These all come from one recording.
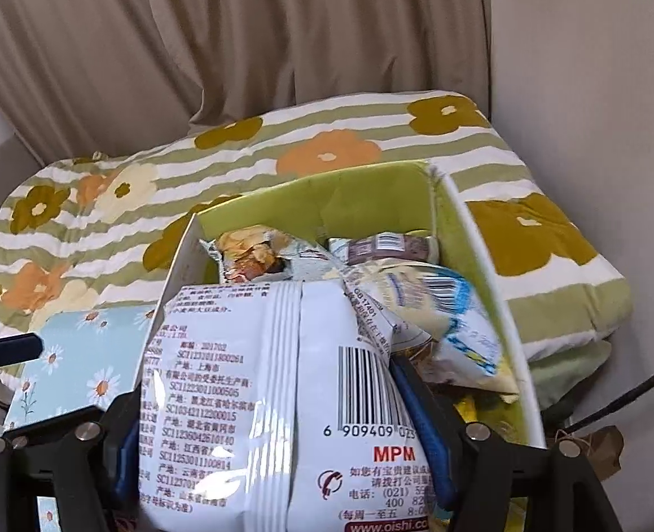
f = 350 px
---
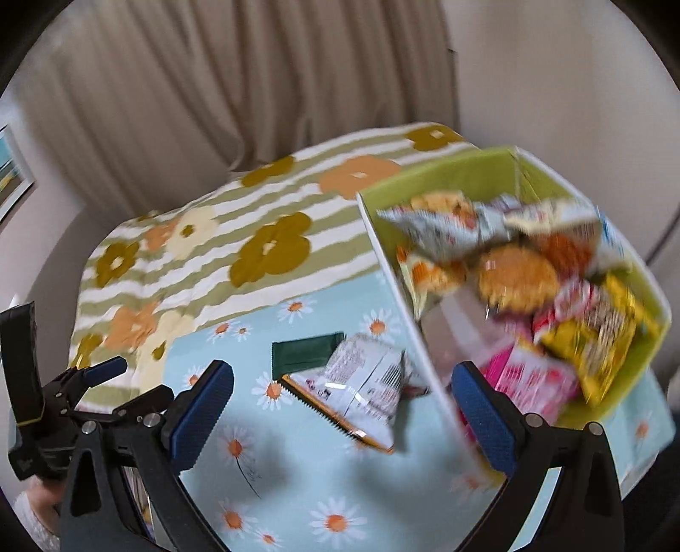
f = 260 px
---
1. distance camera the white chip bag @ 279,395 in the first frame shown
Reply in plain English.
7.8 cm.
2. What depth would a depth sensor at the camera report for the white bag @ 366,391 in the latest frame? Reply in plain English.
Somewhere near 18.7 cm.
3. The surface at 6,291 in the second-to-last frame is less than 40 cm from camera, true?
no
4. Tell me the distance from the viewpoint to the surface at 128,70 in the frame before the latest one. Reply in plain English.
It's 97.0 cm away.
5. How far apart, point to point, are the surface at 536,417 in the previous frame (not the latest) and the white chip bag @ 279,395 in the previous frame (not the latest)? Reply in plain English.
My estimate is 12.6 cm.
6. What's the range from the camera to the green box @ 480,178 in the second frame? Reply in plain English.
It's 26.7 cm away.
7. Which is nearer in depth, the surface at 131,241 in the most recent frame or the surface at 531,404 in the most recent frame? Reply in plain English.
The surface at 531,404 in the most recent frame, it seems.
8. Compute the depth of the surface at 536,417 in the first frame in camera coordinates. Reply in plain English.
Looks like 12.7 cm.
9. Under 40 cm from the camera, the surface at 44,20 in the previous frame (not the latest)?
no
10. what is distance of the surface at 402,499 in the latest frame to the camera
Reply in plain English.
The surface at 402,499 in the latest frame sits about 17.9 cm away.
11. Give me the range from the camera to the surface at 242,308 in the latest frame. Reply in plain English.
Estimated at 56.7 cm.
